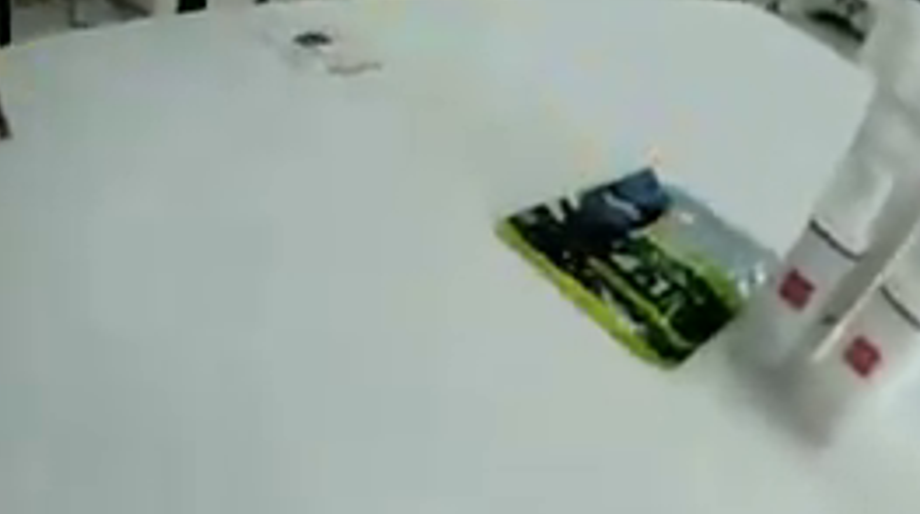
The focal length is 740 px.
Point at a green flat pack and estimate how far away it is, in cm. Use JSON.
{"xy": [638, 260], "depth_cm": 39.4}
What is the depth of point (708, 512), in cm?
28.4
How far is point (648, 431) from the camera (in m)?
0.307
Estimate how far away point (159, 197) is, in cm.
31.4
